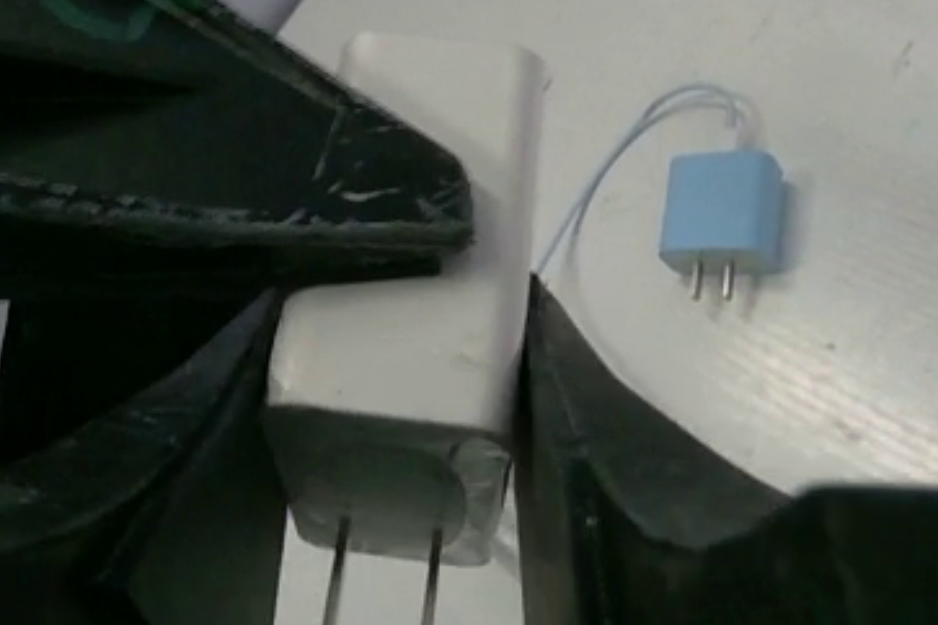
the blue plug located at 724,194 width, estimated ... 4.5 centimeters
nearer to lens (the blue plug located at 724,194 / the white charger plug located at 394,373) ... The white charger plug
